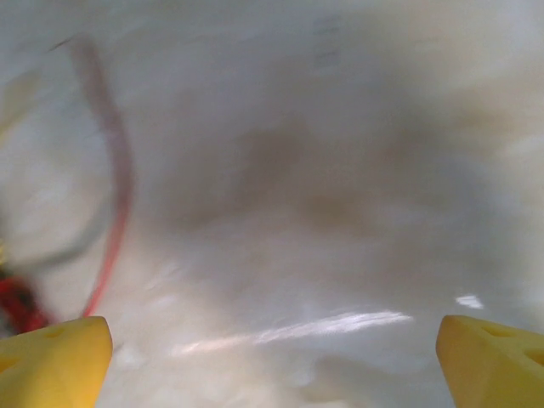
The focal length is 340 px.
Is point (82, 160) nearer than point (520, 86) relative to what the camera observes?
No

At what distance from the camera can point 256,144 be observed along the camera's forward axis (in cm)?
15.0

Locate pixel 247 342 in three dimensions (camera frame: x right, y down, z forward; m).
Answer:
(-0.012, 0.065, 0.161)

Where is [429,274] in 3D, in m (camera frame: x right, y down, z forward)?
(0.067, 0.028, 0.140)

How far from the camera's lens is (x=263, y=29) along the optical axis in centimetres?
14.4

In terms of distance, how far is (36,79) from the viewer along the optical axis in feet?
0.56

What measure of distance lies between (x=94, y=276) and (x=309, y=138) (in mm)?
132

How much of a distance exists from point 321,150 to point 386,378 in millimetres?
106

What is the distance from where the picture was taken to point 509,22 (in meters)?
0.12

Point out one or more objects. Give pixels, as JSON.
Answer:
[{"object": "blurred red cable", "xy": [122, 187]}]

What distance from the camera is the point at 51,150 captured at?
0.564 ft

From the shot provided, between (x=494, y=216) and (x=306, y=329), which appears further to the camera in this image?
(x=306, y=329)

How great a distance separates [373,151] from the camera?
0.459 feet

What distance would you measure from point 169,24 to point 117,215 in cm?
9.5

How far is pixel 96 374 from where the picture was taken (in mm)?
87

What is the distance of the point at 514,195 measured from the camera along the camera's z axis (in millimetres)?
131

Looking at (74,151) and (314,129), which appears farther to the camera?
(74,151)

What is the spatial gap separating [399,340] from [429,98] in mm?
103
